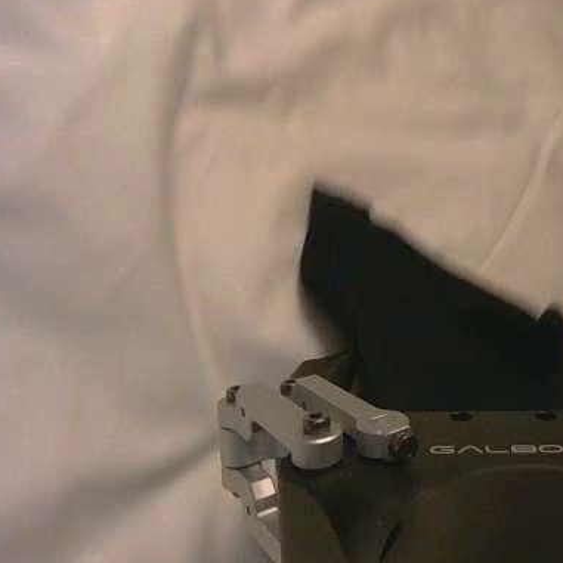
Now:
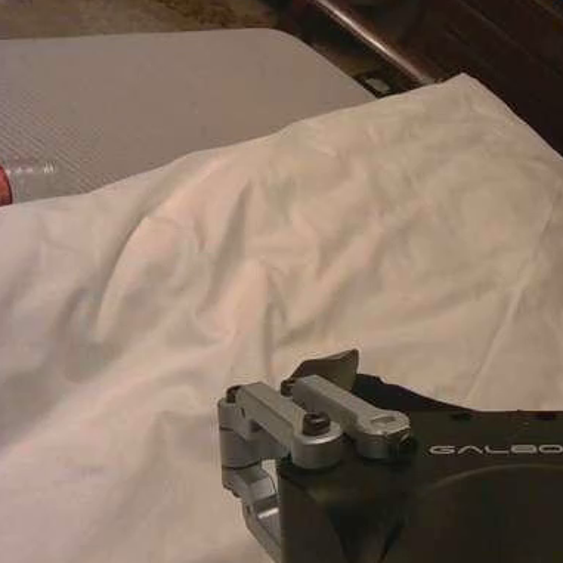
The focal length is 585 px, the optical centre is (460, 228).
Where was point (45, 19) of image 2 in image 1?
out of view
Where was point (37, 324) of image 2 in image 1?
out of view
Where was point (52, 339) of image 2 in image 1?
out of view
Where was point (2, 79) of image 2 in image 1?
out of view
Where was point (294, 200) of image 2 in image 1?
out of view
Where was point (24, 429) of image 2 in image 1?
out of view
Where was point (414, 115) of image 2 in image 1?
out of view
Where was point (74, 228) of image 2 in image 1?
out of view
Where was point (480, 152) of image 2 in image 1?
out of view
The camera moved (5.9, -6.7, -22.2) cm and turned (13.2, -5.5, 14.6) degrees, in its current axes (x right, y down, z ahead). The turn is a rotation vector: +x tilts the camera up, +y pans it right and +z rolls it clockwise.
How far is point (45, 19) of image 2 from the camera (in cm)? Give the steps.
In image 1: out of view, so can't triangulate
Depth by eye ≈ 180.9 cm
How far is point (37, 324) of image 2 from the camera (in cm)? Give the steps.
In image 1: out of view, so can't triangulate
Depth by eye ≈ 38.0 cm
